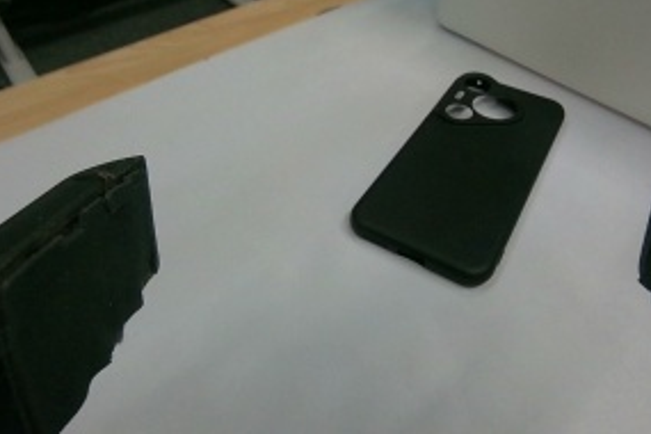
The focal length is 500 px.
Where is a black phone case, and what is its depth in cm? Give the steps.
Pixel: (437, 211)
Opposite edges: (405, 143), (525, 201)
Size in pixels = sqrt((525 - 405)^2 + (201 - 143)^2) = 133 px
Physical size ≈ 7.5 cm
Distance from the camera = focal length * physical size / size in pixels = 500 * 7.5 / 133 = 28.2 cm
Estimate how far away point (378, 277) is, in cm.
24.0
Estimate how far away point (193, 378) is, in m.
0.204
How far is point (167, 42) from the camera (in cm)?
44.3
